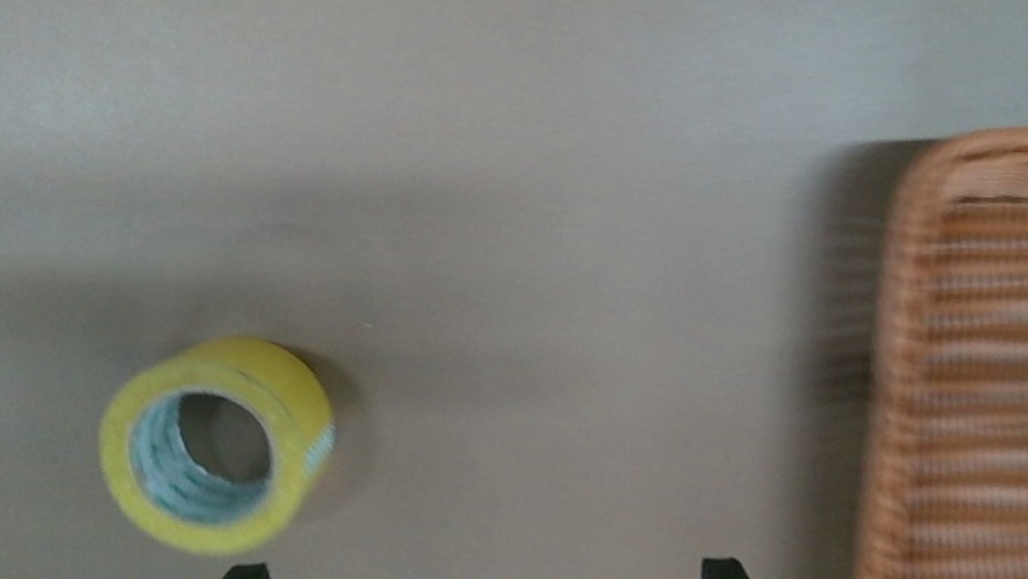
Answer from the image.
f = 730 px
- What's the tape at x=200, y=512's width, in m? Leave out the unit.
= 0.121
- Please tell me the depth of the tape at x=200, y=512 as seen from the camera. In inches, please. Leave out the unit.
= 15.7
